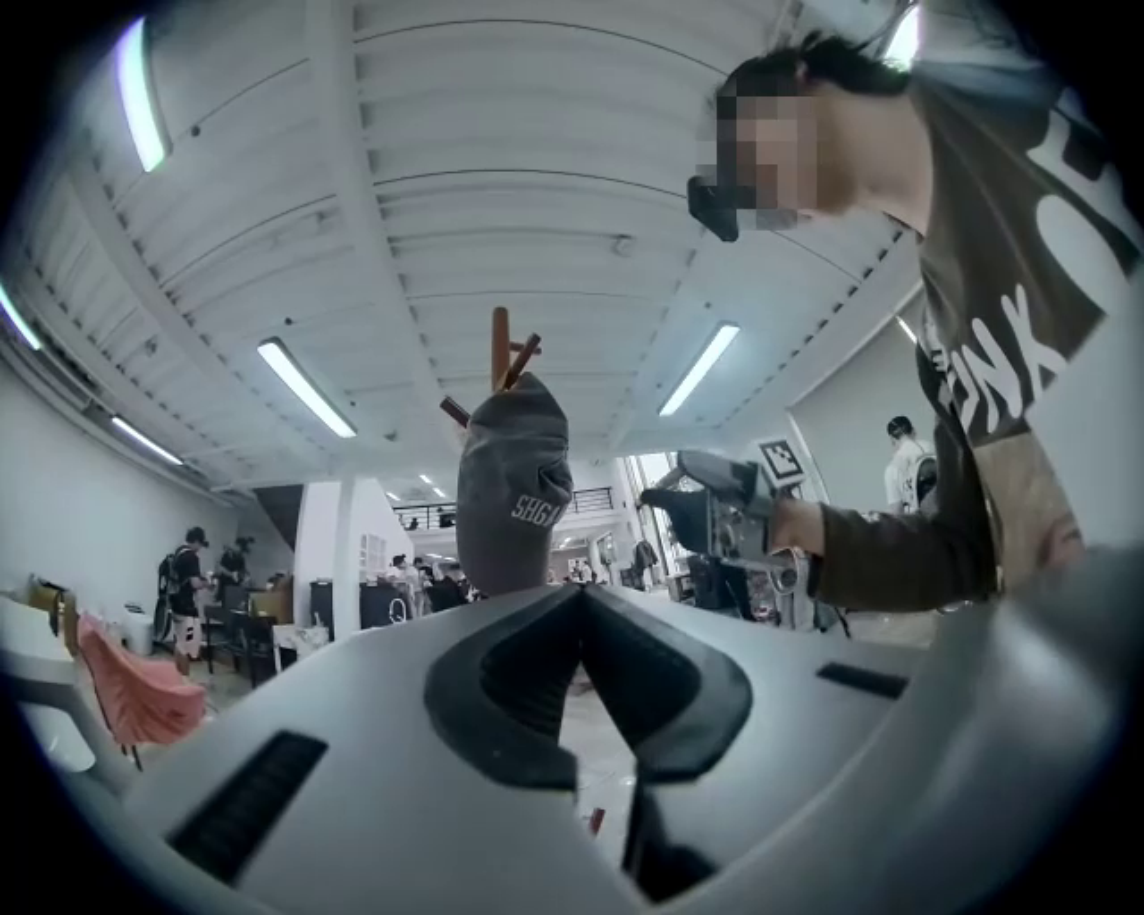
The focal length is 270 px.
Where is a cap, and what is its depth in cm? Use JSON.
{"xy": [513, 483], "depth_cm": 25.2}
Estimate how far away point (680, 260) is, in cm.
148.1
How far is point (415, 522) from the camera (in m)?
5.163
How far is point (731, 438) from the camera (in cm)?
379.5
